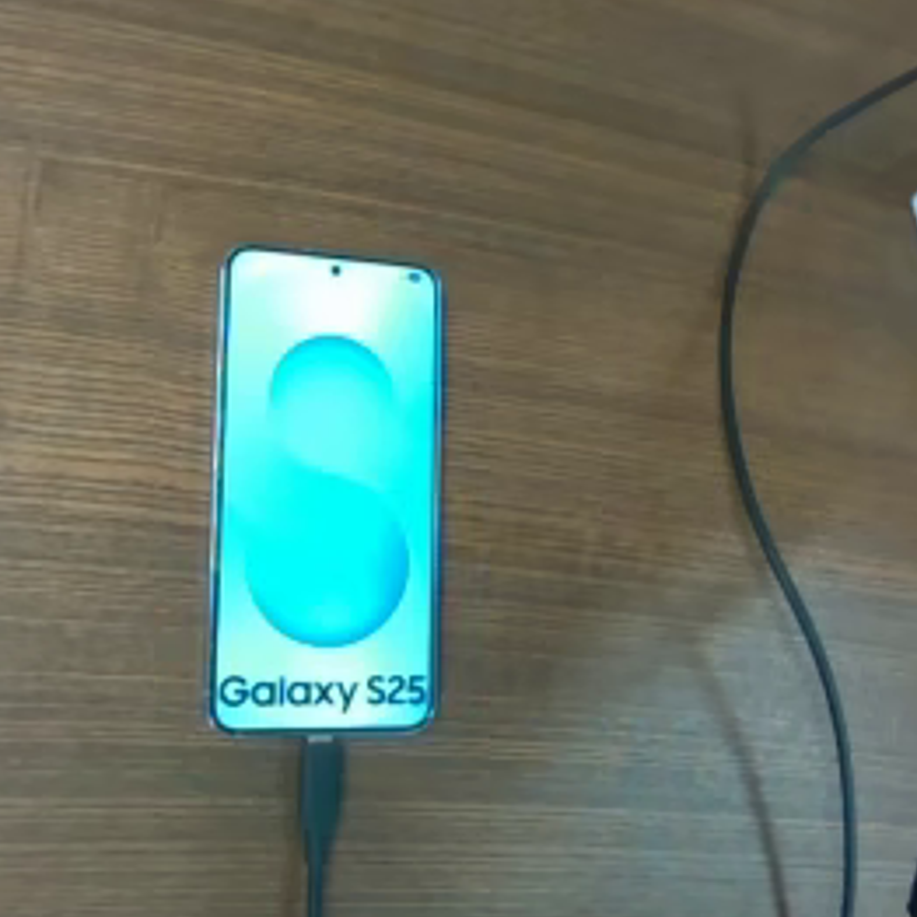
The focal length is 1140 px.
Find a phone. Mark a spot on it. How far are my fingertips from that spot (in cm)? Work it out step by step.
Where the fingertips would meet: pixel (368, 857), depth ≈ 9.5 cm
Phone: pixel (327, 369), depth ≈ 34.9 cm
Ahead = object depth - fingertip depth = 34.9 - 9.5 = 25.4 cm
Right of the fingertips ≈ -1.5 cm
Down from the fingertips ≈ -6.0 cm
Straight-line distance = sqrt(ahead^2 + right^2 + down^2) = sqrt(25.4^2 + (-1.5)^2 + (-6.0)^2) = 26.1 cm
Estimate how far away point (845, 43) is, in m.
0.447
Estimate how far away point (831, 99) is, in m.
0.441
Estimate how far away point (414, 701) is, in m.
0.348
